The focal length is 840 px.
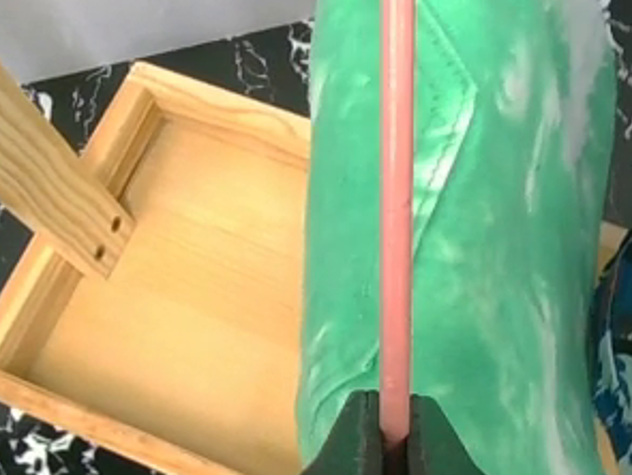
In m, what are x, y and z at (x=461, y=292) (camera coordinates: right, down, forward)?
(0.038, 0.014, 0.217)

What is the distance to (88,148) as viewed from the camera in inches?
22.17

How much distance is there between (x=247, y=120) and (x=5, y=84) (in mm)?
173

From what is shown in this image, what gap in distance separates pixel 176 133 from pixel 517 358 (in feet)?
1.415

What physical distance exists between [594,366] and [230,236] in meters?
0.286

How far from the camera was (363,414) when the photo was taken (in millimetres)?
129

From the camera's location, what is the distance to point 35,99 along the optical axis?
0.648 m

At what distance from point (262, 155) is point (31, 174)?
172mm

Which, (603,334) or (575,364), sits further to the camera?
(603,334)

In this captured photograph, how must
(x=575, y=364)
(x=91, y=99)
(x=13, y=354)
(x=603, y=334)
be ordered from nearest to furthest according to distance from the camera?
(x=575, y=364) → (x=603, y=334) → (x=13, y=354) → (x=91, y=99)

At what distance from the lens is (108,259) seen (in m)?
0.571

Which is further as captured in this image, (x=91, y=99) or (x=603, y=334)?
(x=91, y=99)

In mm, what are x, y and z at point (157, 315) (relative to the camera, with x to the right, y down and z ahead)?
(-103, 52, 563)

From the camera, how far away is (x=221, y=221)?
0.582 metres

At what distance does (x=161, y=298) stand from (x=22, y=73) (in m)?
0.209

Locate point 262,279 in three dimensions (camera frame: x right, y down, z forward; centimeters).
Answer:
(-3.4, 2.8, 56.2)

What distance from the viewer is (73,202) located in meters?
0.513

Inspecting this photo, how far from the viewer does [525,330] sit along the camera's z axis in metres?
0.226

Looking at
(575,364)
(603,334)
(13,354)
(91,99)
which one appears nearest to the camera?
(575,364)

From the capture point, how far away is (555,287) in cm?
24.5

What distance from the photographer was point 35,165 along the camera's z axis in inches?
18.30

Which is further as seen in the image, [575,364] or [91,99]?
[91,99]

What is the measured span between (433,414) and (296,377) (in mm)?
412
